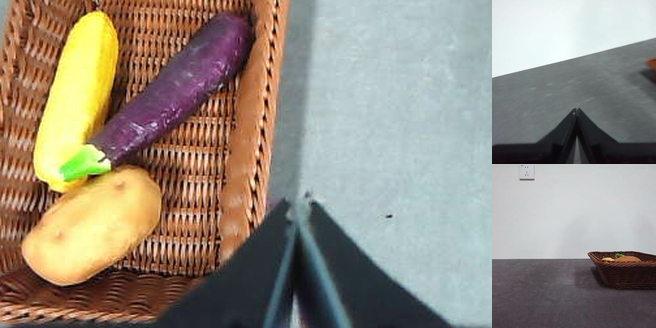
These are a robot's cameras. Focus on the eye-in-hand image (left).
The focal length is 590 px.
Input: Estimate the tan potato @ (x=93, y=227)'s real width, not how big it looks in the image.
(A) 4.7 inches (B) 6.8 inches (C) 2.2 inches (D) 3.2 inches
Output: (C) 2.2 inches
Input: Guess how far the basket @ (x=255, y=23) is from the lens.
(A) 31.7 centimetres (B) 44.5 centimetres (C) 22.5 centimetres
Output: (B) 44.5 centimetres
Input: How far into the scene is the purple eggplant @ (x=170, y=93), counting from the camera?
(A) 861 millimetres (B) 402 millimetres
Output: (B) 402 millimetres
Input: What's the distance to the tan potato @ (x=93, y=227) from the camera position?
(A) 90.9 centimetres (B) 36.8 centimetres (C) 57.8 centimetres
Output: (B) 36.8 centimetres
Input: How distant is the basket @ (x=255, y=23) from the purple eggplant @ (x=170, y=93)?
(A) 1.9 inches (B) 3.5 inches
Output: (B) 3.5 inches
